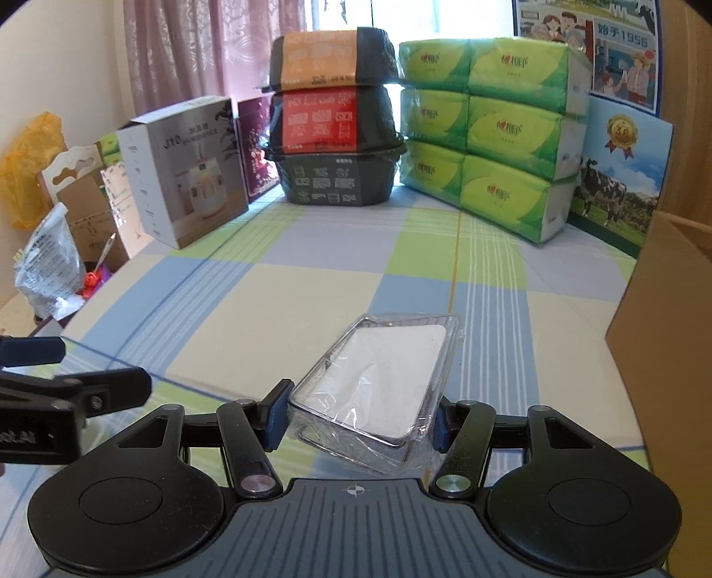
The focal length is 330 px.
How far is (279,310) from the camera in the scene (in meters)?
0.30

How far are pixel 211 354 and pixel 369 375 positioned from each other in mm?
181

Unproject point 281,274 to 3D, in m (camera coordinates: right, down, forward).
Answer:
(-0.076, -0.035, 0.341)

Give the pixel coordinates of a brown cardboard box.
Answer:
(668, 338)

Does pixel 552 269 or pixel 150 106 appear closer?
pixel 552 269

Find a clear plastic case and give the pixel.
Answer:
[383,378]

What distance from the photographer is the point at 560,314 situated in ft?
0.89

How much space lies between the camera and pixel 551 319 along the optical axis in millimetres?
266

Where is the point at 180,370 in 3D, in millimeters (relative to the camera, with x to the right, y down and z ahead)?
(-143, 52, 245)

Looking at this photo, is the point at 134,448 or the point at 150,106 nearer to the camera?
the point at 134,448

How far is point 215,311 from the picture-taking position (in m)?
0.30

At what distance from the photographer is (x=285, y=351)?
10.18 inches

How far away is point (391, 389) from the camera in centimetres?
11.8

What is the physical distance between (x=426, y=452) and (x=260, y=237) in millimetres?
362

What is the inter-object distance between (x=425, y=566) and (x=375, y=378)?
0.290 feet

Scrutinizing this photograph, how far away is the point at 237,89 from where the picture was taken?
1150 mm

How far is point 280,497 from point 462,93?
449 mm

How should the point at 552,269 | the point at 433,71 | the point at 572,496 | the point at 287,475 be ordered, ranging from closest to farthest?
the point at 572,496, the point at 287,475, the point at 552,269, the point at 433,71

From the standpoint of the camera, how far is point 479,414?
0.284ft
